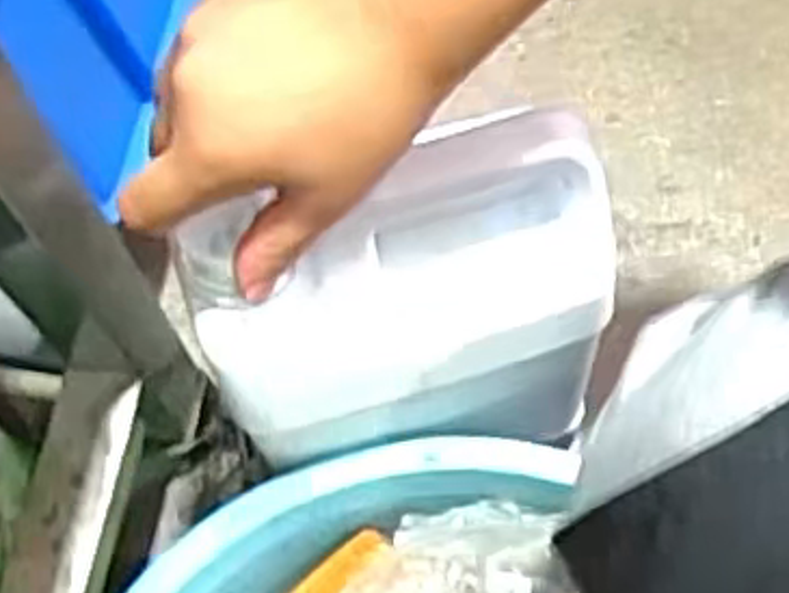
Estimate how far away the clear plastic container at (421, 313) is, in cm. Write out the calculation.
Opposite edges: (172, 261), (616, 261)
Actual size ~ 19.3 cm
Apparent size = 616 - 172 = 444 px
Focal length ~ 1240 px
Depth = focal length * actual size / apparent size = 1240 * 19.3 / 444 = 53.9 cm
